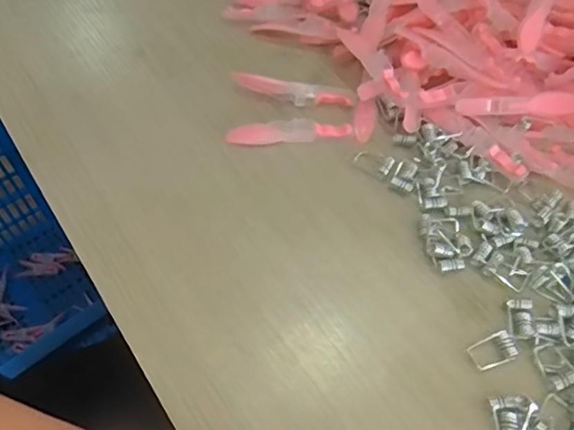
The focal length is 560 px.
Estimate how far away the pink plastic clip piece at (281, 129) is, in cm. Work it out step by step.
Opposite edges: (225, 136), (352, 127)
Physical span ≈ 8.0 cm
Span in the image = √((352 − 225)² + (136 − 127)²) = 127 px
Depth = focal length × physical span ÷ span in the image = 560 × 8.0 ÷ 127 = 35.3 cm
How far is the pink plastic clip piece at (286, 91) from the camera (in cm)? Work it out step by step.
Opposite edges: (234, 80), (356, 100)
Physical span ≈ 8.1 cm
Span in the image = √((356 − 234)² + (100 − 80)²) = 124 px
Depth = focal length × physical span ÷ span in the image = 560 × 8.1 ÷ 124 = 36.6 cm
